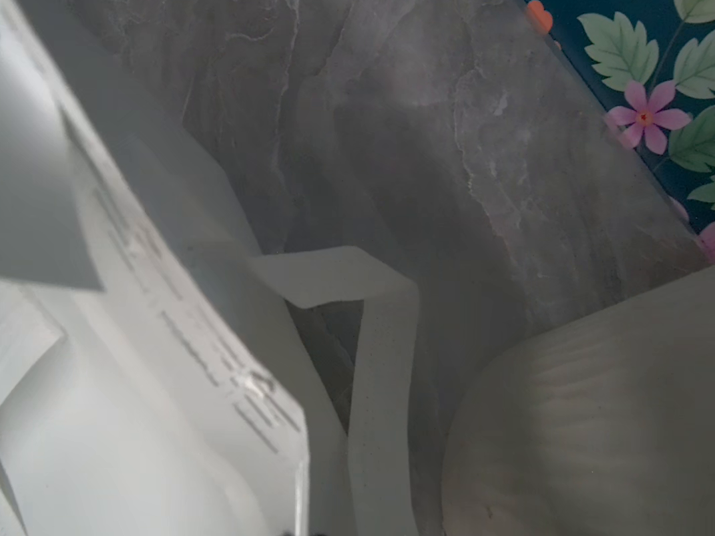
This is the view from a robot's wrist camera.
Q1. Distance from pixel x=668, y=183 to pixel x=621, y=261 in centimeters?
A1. 9 centimeters.

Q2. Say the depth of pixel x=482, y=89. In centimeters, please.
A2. 43 centimeters.

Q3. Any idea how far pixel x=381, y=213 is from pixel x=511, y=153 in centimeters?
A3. 13 centimeters.

